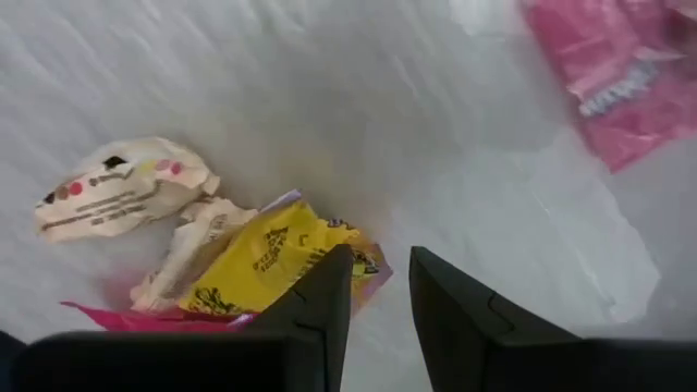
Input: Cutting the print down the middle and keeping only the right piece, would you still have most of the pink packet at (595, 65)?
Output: yes
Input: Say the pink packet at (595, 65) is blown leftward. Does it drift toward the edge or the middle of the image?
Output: the middle
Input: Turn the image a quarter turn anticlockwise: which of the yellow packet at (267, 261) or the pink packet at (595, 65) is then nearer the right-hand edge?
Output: the yellow packet
